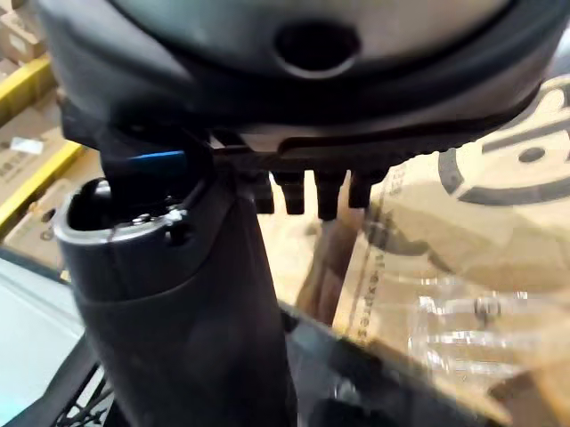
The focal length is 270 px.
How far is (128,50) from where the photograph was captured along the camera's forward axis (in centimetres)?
4.2

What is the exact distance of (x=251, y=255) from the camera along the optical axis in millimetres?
68

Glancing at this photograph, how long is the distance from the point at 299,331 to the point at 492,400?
7.2cm

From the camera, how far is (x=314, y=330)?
0.119m

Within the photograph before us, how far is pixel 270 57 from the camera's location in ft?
0.137

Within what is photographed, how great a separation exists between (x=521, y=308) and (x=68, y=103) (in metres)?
0.138

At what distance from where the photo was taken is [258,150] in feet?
0.194

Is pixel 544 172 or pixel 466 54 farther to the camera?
pixel 544 172

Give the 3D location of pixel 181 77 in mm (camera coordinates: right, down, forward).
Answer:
(-18, -23, 44)

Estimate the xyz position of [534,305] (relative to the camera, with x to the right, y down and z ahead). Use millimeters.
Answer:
(77, 28, 83)

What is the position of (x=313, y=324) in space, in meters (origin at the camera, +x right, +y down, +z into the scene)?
(0.010, 0.048, 0.120)

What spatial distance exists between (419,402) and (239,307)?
6.9cm

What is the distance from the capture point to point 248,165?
2.45 inches

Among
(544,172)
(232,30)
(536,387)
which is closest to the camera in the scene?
(232,30)

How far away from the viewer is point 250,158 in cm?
6.1

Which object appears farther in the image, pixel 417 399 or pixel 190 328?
pixel 417 399

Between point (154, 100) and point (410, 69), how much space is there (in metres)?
0.043

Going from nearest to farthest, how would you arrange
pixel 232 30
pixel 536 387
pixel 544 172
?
pixel 232 30
pixel 536 387
pixel 544 172

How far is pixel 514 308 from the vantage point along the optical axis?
8.6 centimetres

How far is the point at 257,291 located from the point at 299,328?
0.064m

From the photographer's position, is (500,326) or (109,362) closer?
(109,362)

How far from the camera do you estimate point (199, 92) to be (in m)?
0.045

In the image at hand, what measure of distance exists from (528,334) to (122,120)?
0.396ft
